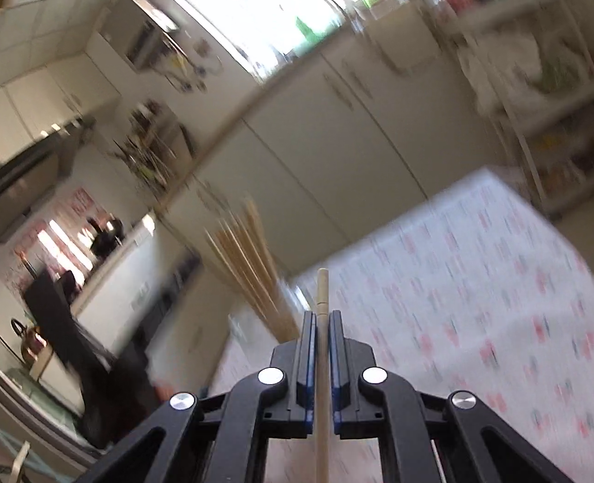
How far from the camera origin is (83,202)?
1531 millimetres

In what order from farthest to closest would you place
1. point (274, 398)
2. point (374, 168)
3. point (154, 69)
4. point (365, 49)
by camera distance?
point (154, 69)
point (374, 168)
point (365, 49)
point (274, 398)

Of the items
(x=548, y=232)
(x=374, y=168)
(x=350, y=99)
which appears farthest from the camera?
(x=374, y=168)

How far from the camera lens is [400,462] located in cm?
4.4

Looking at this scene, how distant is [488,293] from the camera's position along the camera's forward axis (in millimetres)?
207

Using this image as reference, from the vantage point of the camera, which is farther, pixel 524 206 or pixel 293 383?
pixel 524 206

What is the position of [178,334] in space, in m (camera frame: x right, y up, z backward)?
(-0.569, -0.430, -1.209)

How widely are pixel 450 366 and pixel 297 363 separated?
0.559 feet

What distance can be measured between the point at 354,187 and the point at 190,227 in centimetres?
84.5

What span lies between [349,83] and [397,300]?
2.458 ft

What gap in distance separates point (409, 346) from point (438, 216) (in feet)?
0.593

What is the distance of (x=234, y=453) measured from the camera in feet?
0.160

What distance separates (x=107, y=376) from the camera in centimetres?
12.6

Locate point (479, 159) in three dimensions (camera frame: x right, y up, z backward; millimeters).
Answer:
(609, 285, -790)

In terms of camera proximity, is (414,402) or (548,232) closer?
(414,402)

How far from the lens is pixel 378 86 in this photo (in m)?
0.760

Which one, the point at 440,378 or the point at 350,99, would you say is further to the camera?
the point at 350,99

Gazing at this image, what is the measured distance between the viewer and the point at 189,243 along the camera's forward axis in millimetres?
1465

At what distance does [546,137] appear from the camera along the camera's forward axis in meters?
0.512

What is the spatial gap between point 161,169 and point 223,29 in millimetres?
952

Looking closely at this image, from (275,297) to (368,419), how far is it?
7.06 inches

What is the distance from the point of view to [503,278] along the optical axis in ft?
0.664

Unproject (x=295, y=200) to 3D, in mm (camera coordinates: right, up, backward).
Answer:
(-7, 164, -1129)
